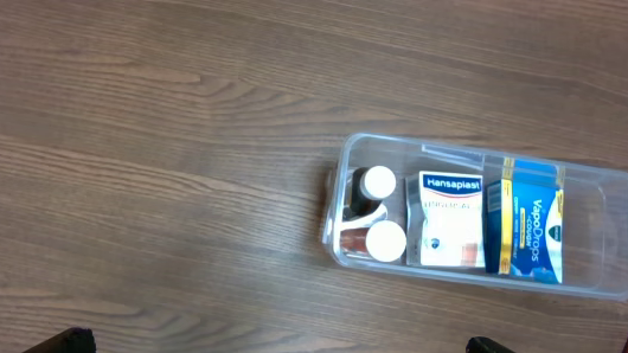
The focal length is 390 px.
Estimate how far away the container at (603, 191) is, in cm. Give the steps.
Real size ≈ 13.8 cm
Edge pixels: (477, 284), (494, 151)
Size in the image = √((494 − 477)² + (284 − 151)²) = 134 px
Distance from the camera = focal length × real size / size in the image = 390 × 13.8 / 134 = 40.2 cm
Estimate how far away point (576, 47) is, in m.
0.522
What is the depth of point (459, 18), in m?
0.510
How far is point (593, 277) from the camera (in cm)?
48.8
